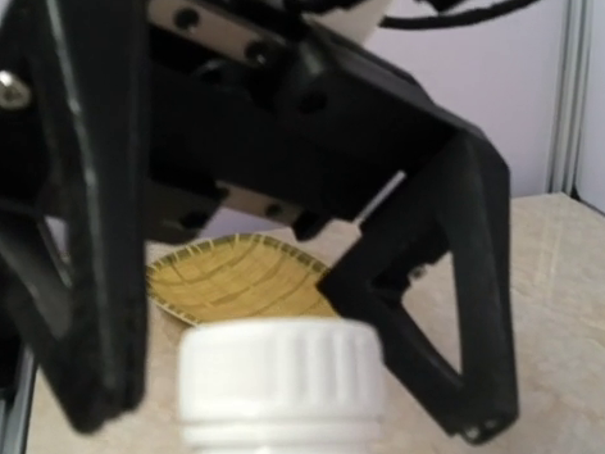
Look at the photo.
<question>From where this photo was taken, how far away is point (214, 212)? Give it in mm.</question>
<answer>Around 173 millimeters.</answer>
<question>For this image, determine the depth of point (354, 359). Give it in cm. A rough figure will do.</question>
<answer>Around 8 centimeters.</answer>
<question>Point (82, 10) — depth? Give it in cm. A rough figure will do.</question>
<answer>Around 10 centimeters.</answer>
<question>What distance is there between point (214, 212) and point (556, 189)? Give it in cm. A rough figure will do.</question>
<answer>Around 90 centimeters.</answer>
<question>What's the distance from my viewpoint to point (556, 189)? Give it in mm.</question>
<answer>Around 972 millimeters.</answer>
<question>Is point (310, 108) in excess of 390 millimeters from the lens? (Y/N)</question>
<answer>N.</answer>
